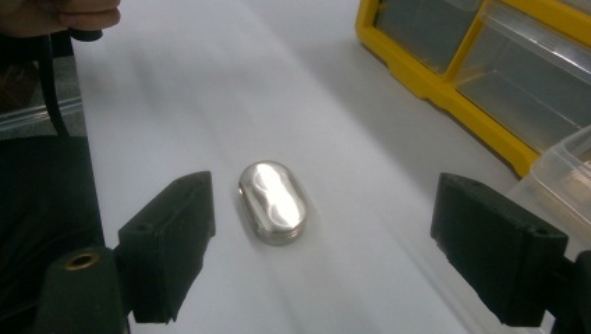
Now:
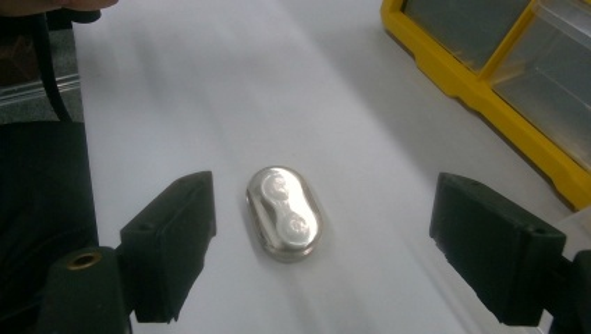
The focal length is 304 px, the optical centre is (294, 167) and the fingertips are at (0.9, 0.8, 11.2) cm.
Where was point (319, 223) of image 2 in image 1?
[306, 209]
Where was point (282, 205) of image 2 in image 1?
[271, 194]
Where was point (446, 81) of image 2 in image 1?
[416, 85]
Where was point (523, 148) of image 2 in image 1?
[487, 139]
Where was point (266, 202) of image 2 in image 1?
[257, 192]
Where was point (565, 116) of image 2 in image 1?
[519, 109]
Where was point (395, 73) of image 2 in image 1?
[370, 80]
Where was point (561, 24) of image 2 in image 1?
[507, 32]
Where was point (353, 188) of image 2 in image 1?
[336, 179]
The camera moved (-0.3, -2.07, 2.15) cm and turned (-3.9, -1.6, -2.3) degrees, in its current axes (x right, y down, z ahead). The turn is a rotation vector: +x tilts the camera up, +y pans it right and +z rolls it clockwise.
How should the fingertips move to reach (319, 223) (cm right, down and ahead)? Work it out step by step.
In image 1: (306, 209)
Lens distortion: small
With the camera's turn undone = (306, 209) rotated by (3.9, 1.6, 2.3) degrees = (313, 189)
Shift in y = 189 - 223 = -34 px
Pixels from centre = 189 - 167 = 22 px
Depth = (focal length * move down - pixels from centre * move ahead) / shift = (304 * (-2.07) - 22 * 2.15) / (-34) = (-629.28 - 47.3) / (-34) = -676.58 / (-34) = 19.9 cm
Right of the camera = (x - centre x) * depth / focal length = (319 - 294) * 19.9 / 304 = 1.6 cm
Down from the camera = (y - centre y) * depth / focal length = (223 - 167) * 19.9 / 304 = 3.7 cm
Offset = (right, down, depth) - fingertips = (1.6, 3.7, 19.9) - (0.9, 0.8, 11.2) = (0.7, 2.9, 8.7) cm
Is that point where the fingertips would close? no
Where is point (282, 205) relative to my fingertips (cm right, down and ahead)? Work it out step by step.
In image 1: (271, 194)
Lens distortion: small
With the camera's turn undone = (271, 194) rotated by (3.9, 1.6, 2.3) degrees = (279, 172)
Shift in y = 172 - 205 = -33 px
Pixels from centre = 172 - 167 = 5 px
Depth = (focal length * move down - pixels from centre * move ahead) / shift = (304 * (-2.07) - 5 * 2.15) / (-33) = (-629.28 - 10.75) / (-33) = -640.03 / (-33) = 19.4 cm
Right of the camera = (x - centre x) * depth / focal length = (282 - 294) * 19.4 / 304 = -0.8 cm
Down from the camera = (y - centre y) * depth / focal length = (205 - 167) * 19.4 / 304 = 2.4 cm
Offset = (right, down, depth) - fingertips = (-0.8, 2.4, 19.4) - (0.9, 0.8, 11.2) = (-1.7, 1.6, 8.2) cm
Is that point where the fingertips would close? no
